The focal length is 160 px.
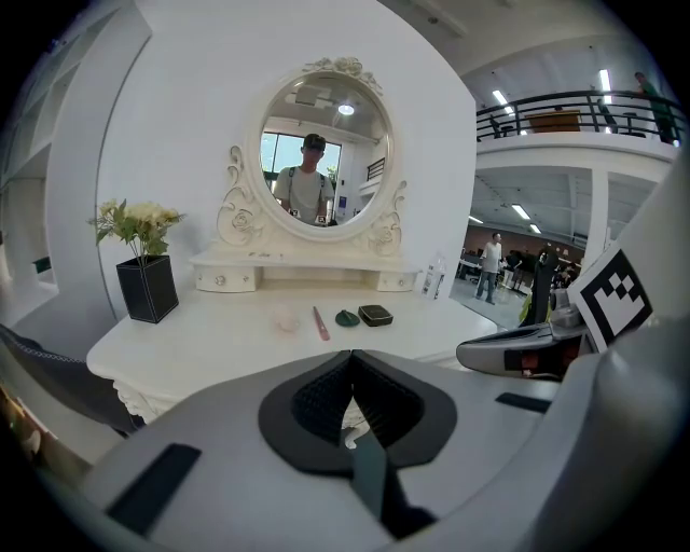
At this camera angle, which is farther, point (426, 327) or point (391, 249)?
point (391, 249)

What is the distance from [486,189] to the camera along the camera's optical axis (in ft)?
9.148

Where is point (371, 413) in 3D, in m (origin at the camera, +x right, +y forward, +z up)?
(0.015, 0.081, -0.086)

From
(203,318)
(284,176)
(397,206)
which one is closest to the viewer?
(203,318)

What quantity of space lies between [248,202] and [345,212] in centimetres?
33.0

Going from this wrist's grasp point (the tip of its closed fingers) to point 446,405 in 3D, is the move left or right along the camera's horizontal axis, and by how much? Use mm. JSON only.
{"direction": "right", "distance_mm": 30}

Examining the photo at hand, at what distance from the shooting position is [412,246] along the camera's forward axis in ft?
2.318

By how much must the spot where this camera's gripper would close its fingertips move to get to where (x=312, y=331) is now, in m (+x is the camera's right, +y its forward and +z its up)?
(-0.077, 0.197, -0.061)

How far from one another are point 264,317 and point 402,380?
32.7 centimetres

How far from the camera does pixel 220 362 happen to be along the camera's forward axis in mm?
191

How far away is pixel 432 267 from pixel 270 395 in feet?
1.853

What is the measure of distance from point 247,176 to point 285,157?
0.471 ft

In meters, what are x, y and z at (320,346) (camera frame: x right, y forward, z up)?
(-0.047, 0.273, -0.130)

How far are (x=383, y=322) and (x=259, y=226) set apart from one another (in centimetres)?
45.4

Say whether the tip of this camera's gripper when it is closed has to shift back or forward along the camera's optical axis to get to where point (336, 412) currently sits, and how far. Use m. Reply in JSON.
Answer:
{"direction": "back", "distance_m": 0.029}

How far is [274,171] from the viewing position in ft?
1.480

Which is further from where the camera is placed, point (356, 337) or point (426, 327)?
point (426, 327)

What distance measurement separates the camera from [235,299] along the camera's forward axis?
36.2 cm

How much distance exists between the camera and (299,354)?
247mm

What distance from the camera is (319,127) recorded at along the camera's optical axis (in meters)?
0.458

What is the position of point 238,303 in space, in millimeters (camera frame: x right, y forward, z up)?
(-262, 348, -72)

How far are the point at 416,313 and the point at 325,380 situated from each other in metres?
0.425

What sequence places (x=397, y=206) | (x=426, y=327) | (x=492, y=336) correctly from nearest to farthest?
1. (x=492, y=336)
2. (x=426, y=327)
3. (x=397, y=206)

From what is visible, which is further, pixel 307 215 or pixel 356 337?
pixel 307 215

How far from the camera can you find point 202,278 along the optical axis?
1.137 feet

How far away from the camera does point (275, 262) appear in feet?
1.298

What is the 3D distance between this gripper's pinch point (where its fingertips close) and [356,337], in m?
0.213
